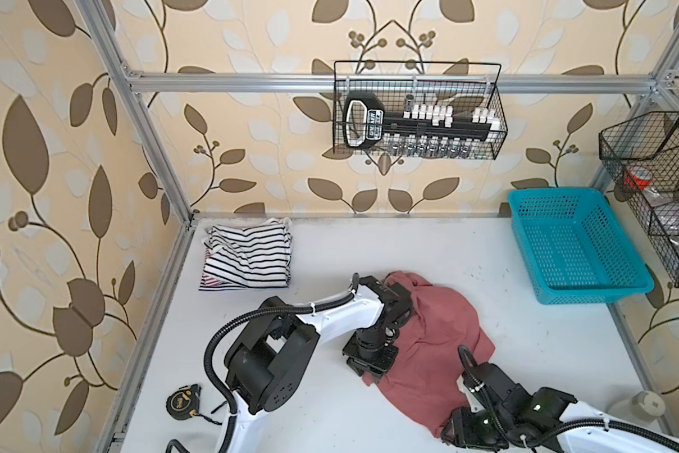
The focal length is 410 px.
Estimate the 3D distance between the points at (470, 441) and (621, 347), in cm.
49.5
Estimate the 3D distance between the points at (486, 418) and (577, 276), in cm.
56.2
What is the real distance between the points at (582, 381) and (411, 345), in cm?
37.6
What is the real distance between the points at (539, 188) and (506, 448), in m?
0.750
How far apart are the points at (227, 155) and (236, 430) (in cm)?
75.3
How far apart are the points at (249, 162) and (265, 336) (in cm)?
66.5
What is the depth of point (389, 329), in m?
0.839
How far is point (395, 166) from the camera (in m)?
1.133
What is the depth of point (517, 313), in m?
1.050
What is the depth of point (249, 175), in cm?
114.7
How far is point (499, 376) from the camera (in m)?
0.672
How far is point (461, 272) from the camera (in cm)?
110.7
